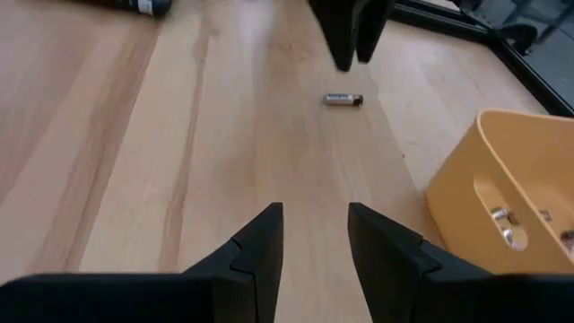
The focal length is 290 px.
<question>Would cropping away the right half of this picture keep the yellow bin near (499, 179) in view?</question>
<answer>No.</answer>
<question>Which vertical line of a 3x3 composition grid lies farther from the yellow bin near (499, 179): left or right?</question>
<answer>Left.</answer>
